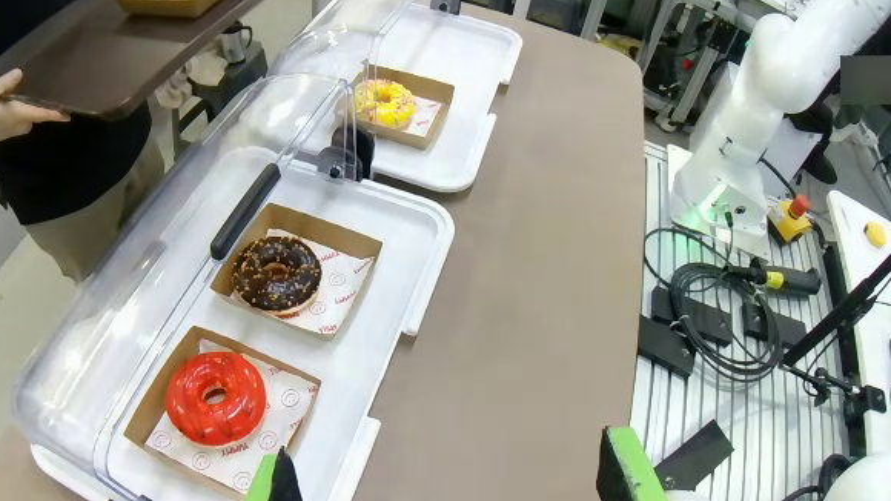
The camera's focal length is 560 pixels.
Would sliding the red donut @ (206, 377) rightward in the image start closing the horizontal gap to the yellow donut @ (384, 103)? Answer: yes
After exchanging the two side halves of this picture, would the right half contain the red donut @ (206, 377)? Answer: yes
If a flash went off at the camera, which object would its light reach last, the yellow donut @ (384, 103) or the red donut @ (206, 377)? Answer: the yellow donut
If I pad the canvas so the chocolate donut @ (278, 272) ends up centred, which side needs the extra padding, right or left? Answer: left
